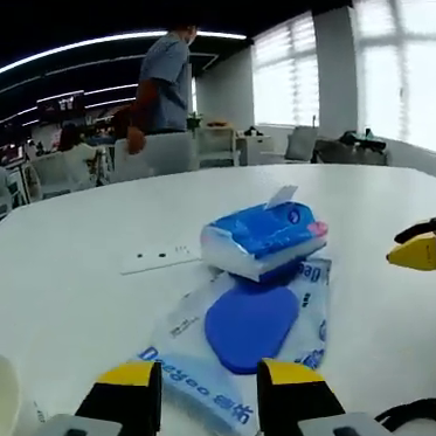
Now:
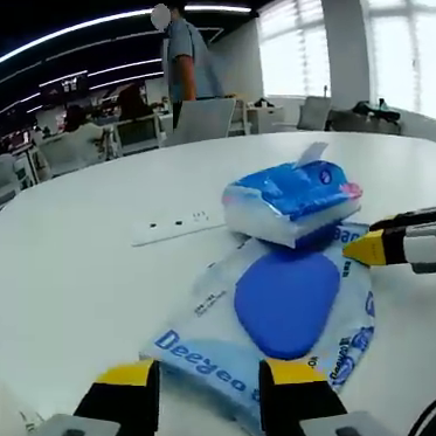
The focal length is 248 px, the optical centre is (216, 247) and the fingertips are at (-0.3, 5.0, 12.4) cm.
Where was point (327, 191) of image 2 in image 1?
[294, 230]
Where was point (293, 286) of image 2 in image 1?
[256, 315]
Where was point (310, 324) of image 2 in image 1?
[268, 346]
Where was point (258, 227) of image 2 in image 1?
[229, 263]
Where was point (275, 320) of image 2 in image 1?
[238, 342]
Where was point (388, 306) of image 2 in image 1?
[340, 332]
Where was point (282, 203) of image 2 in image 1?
[249, 243]
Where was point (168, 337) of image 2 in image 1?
[149, 352]
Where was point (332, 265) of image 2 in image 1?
[293, 297]
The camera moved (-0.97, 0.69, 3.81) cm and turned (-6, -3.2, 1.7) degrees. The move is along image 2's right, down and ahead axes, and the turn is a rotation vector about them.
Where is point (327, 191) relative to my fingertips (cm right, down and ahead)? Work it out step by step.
Same point in image 1: (294, 230)
Lens distortion: too large to triangulate
Depth by eye ≈ 23.4 cm
Right of the camera ≈ 11.6 cm
Down from the camera ≈ -5.9 cm
From the fingertips = (right, down, depth) − fingertips = (11.6, -5.9, 23.4) − (-0.3, 5.0, 12.4) = (11.9, -10.9, 11.0) cm
Between the fingers? no
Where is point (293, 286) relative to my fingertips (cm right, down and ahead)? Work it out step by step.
Same point in image 1: (256, 315)
Lens distortion: too large to triangulate
Depth by eye ≈ 18.3 cm
Right of the camera ≈ 6.0 cm
Down from the camera ≈ 3.0 cm
From the fingertips = (right, down, depth) − fingertips = (6.0, 3.0, 18.3) − (-0.3, 5.0, 12.4) = (6.3, -2.0, 5.9) cm
Between the fingers? no
